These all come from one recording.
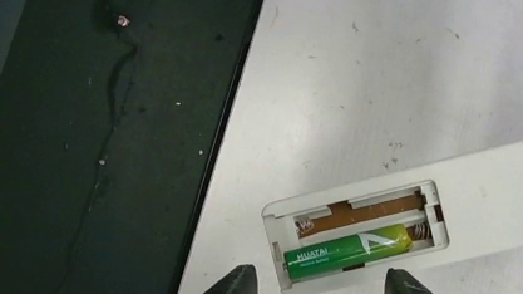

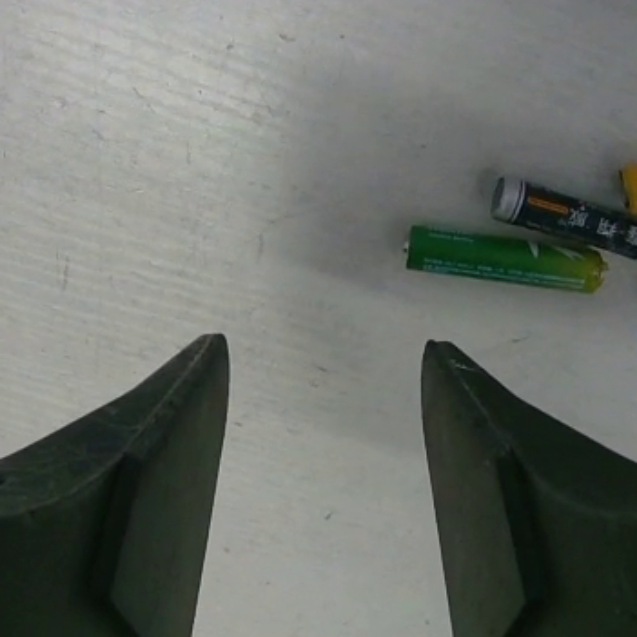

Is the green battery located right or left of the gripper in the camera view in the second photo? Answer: Right.
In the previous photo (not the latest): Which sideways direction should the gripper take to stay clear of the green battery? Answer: Left.
